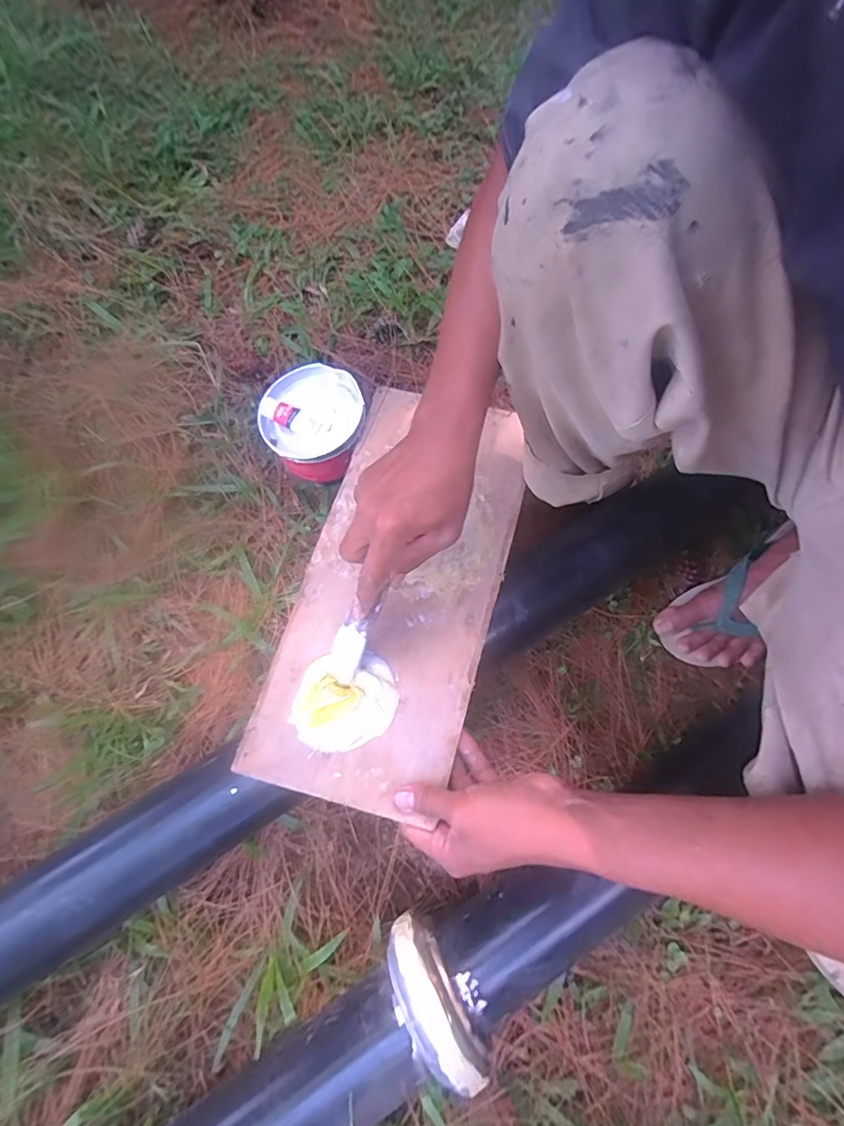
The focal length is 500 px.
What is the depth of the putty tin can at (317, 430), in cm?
63.4
